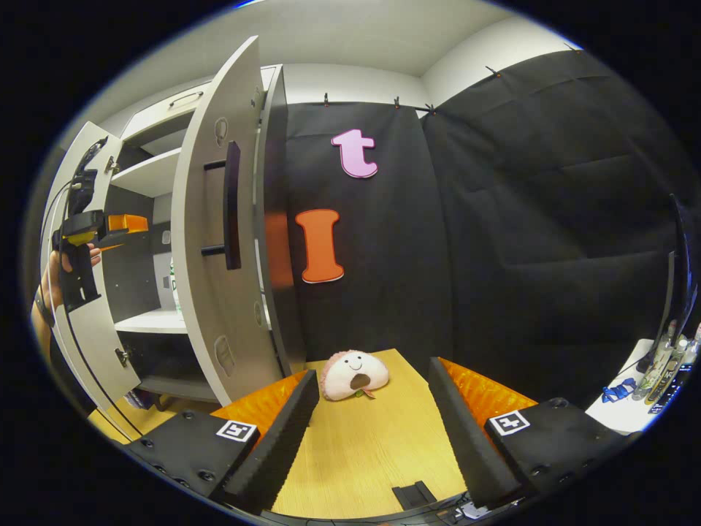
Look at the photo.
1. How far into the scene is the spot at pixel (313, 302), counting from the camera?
84.7 centimeters
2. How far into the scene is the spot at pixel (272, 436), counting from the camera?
6.6 centimeters
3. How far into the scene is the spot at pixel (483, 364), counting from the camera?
76.8 centimeters
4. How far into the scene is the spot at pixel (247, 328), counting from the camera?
31.9 centimeters
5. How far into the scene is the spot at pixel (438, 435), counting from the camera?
40.9 centimeters
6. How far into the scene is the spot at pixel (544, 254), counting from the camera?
54.8 centimeters
